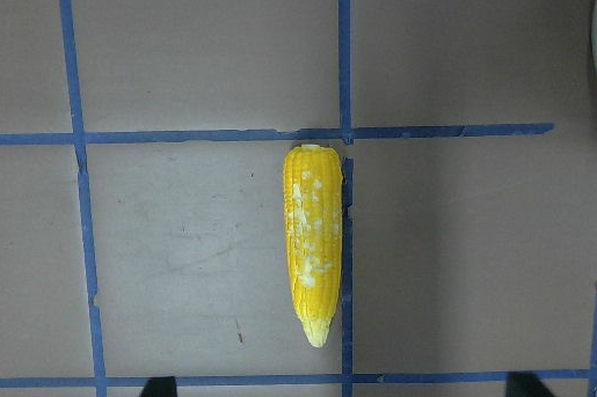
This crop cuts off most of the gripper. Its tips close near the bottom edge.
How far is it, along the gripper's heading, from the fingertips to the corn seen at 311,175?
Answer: 27.8 centimeters
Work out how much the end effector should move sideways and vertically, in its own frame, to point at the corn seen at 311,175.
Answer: left: 0.2 centimeters / up: 4.3 centimeters
